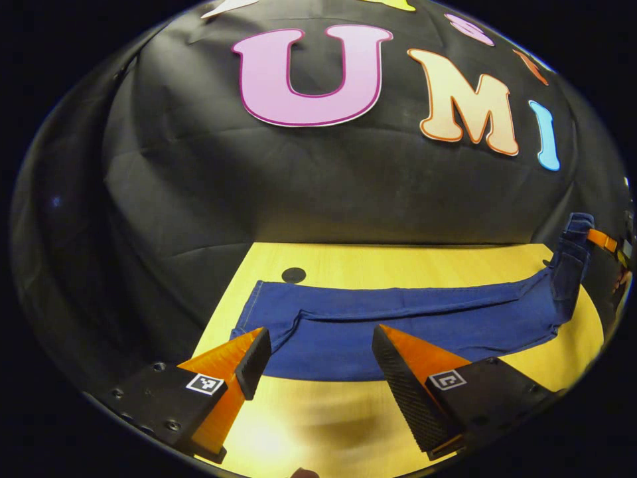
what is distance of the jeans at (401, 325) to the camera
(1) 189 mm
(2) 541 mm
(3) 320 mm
(3) 320 mm
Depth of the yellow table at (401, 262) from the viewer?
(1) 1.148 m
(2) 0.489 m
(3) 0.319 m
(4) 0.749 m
(2) 0.489 m
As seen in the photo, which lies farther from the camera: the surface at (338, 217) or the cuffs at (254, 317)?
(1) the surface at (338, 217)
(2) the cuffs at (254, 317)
(1) the surface at (338, 217)
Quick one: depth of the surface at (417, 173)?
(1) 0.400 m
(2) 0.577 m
(1) 0.400 m
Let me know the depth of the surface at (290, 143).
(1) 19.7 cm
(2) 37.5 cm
(2) 37.5 cm
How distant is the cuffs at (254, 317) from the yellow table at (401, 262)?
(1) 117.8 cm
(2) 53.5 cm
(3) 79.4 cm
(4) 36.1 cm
(4) 36.1 cm
